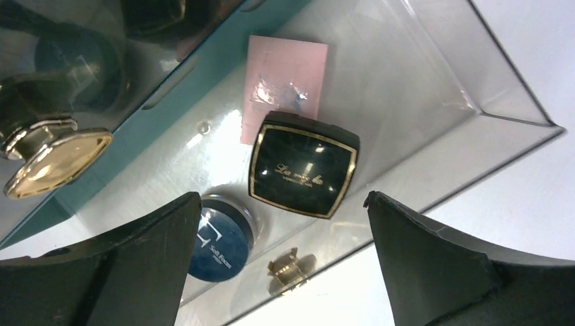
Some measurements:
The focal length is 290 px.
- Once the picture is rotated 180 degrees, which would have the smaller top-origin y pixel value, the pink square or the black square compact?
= the black square compact
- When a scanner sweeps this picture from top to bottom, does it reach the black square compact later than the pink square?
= yes
